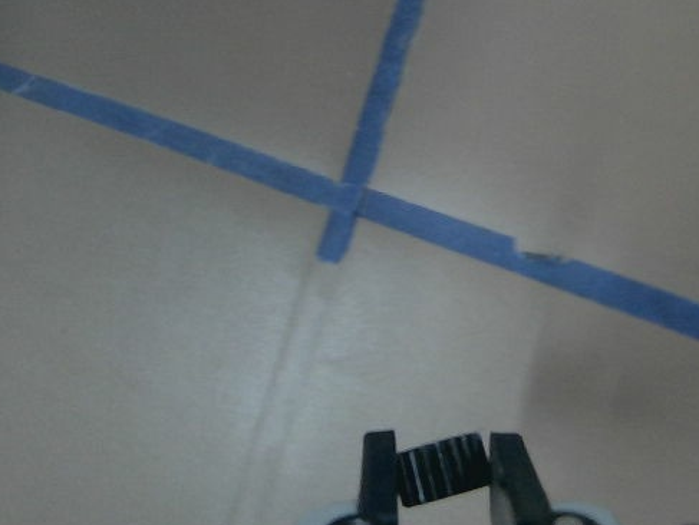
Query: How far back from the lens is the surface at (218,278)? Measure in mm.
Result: about 237 millimetres
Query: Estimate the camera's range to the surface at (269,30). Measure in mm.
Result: about 224 millimetres
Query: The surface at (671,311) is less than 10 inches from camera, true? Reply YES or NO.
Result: YES
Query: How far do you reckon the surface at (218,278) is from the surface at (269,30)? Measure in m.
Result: about 0.087 metres
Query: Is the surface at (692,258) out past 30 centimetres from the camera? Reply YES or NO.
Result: NO
